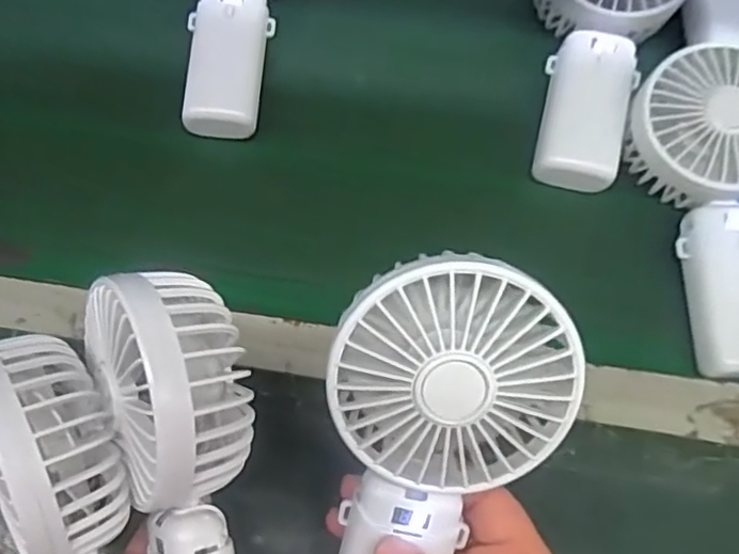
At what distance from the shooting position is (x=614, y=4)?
0.451m

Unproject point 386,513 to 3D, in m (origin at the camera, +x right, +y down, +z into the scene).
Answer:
(0.006, 0.096, 0.267)

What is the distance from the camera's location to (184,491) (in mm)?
222

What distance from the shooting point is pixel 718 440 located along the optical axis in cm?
38.1

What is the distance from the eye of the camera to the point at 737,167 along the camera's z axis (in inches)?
16.33

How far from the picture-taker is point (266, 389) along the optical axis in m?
0.347

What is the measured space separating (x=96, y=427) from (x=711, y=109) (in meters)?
0.363

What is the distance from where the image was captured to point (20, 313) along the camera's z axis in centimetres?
34.9

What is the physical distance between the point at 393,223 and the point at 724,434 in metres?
0.249

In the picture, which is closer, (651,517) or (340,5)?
(651,517)

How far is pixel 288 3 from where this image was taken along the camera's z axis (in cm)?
47.6

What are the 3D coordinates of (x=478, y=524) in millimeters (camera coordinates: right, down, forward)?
(44, 103, 279)

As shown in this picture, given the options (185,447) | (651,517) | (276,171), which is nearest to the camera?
(185,447)

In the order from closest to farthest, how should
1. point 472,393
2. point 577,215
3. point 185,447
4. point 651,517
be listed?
point 185,447 → point 472,393 → point 651,517 → point 577,215

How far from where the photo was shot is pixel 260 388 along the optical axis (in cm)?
34.4

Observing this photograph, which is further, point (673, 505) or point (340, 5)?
point (340, 5)

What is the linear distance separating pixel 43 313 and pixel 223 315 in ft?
0.554

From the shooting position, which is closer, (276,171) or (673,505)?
(673,505)

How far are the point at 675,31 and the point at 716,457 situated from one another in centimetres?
27.0

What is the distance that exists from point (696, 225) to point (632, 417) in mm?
111

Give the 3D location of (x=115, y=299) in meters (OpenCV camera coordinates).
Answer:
(-0.088, 0.008, 0.224)

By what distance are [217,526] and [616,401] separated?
23.9 cm

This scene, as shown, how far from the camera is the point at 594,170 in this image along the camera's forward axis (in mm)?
424
